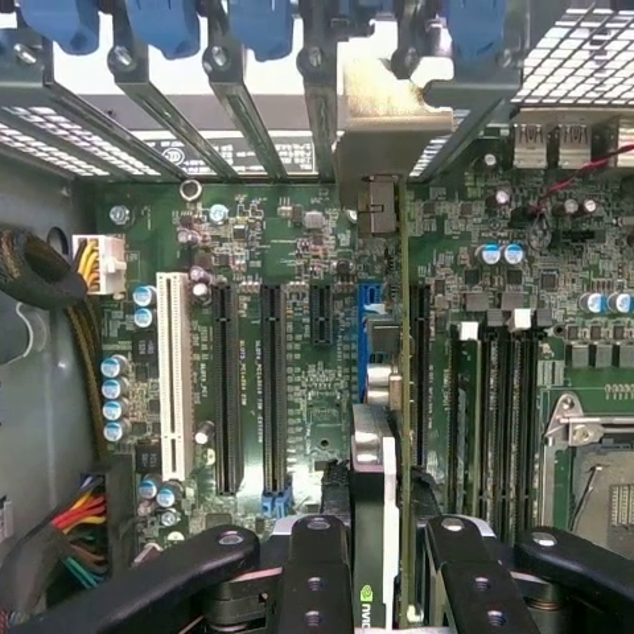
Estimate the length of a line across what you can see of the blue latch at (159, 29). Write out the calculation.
True span ≈ 1.2 cm
Opposite edges: (134, 29), (198, 29)
Span in the image = 198 - 134 = 64 px
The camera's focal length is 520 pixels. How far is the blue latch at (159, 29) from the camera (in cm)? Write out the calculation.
Depth = focal length * true span / span in the image = 520 * 1.2 / 64 = 9.8 cm
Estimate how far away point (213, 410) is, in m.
0.225
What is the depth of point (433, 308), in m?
0.225
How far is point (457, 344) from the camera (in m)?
0.222
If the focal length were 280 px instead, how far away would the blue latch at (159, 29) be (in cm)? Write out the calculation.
Depth = focal length * true span / span in the image = 280 * 1.2 / 64 = 5.2 cm
